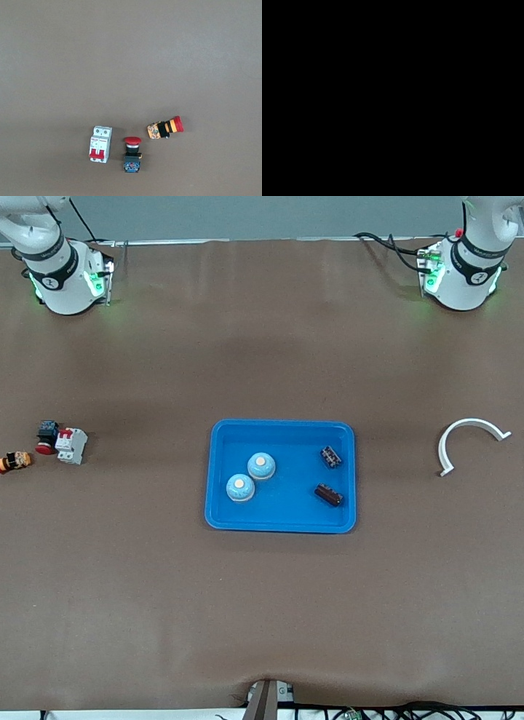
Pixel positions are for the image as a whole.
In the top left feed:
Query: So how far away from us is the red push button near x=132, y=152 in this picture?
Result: 0.588 m
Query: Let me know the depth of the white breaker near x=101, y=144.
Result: 0.554 m
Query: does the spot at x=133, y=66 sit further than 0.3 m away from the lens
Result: yes
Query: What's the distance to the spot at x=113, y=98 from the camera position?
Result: 0.607 m
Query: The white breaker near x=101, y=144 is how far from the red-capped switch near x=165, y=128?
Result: 0.146 m
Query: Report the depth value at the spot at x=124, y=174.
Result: 0.617 m
